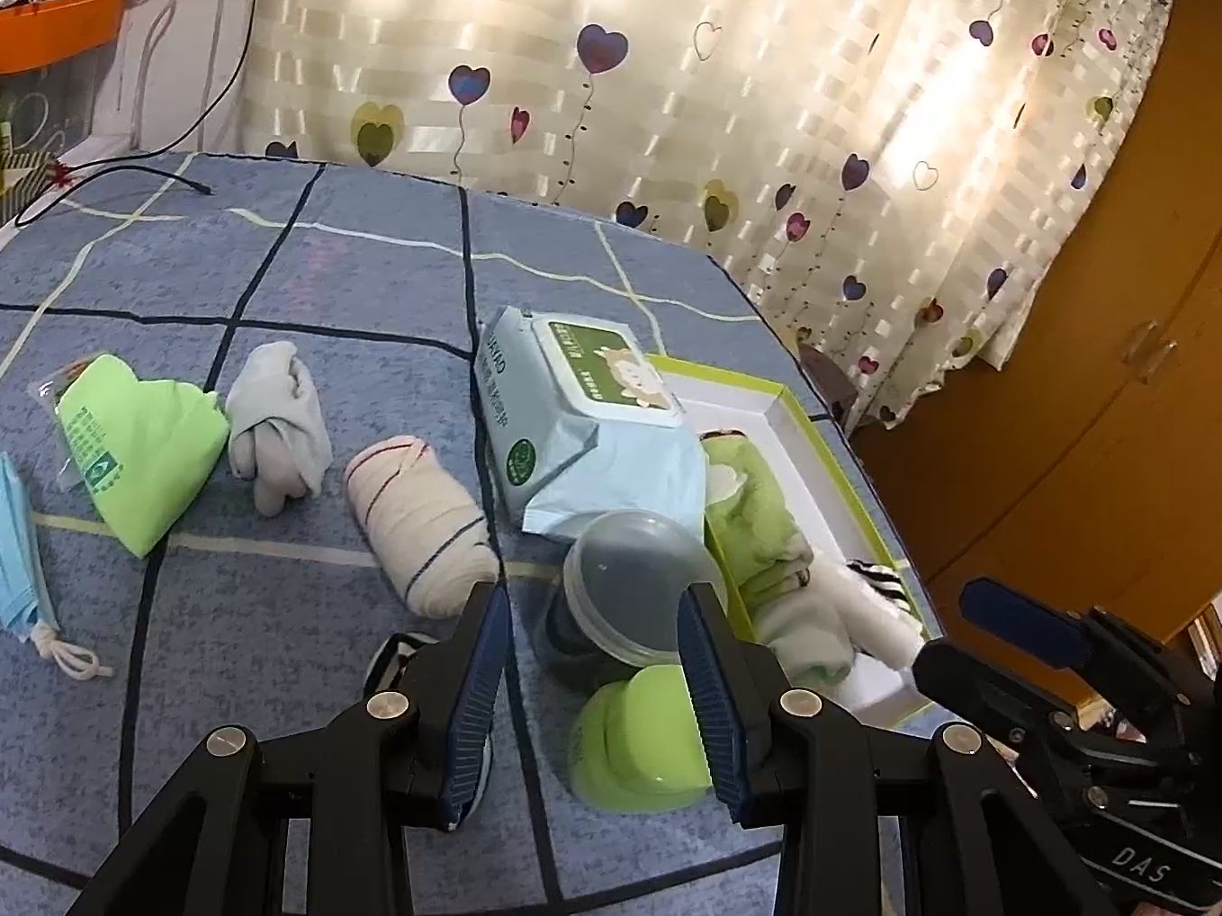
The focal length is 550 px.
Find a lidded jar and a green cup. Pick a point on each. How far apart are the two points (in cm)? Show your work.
Lidded jar: at (637, 584), depth: about 21.6 cm
Green cup: at (642, 740), depth: about 16.8 cm
Gap across the image: about 4.4 cm
Depth gap = 21.6 - 16.8 = 4.8 cm
Straight-line distance = sqrt(gap across the image^2 + depth gap^2) = sqrt(4.4^2 + 4.8^2) = 6.5 cm
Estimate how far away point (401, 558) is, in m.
0.210
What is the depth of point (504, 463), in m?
0.288
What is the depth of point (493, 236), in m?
0.498
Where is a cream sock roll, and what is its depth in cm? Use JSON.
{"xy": [425, 525], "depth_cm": 21.4}
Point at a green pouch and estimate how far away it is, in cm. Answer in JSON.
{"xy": [140, 447], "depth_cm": 20.1}
